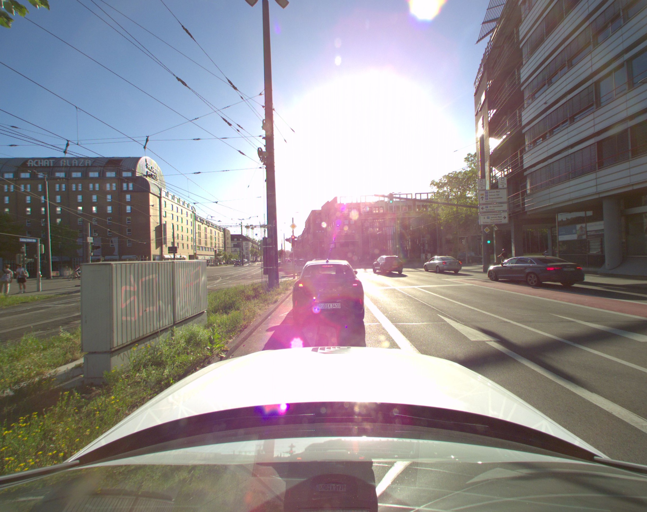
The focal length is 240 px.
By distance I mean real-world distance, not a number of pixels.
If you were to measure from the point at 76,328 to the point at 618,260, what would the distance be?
2308 cm

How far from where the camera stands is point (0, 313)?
928cm

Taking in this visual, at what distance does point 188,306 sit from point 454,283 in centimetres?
1256

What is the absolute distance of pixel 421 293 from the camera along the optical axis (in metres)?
9.63

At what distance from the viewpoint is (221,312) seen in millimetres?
6639

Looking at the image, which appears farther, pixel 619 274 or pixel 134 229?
pixel 134 229

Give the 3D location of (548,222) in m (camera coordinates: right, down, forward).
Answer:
(20.34, -2.92, 22.29)

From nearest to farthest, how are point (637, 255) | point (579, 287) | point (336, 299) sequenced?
1. point (336, 299)
2. point (579, 287)
3. point (637, 255)

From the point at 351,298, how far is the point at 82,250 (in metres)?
74.0

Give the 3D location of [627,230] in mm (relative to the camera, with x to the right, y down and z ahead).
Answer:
(16240, -1288, 13116)

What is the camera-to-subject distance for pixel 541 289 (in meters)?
10.2

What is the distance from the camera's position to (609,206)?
43.0ft

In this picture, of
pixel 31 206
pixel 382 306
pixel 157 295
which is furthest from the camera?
pixel 31 206

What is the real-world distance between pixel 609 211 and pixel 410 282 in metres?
11.2

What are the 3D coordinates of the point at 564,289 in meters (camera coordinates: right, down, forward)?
(9.73, 1.41, 9.98)

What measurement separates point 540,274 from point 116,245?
2846 inches

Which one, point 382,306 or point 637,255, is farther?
point 637,255

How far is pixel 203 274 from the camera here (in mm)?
5132

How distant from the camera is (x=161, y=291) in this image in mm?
3844

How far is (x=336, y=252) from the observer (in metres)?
75.9

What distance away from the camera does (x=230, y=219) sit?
22.6 m

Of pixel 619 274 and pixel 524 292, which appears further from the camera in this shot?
pixel 619 274

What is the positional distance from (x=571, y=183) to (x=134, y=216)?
252ft
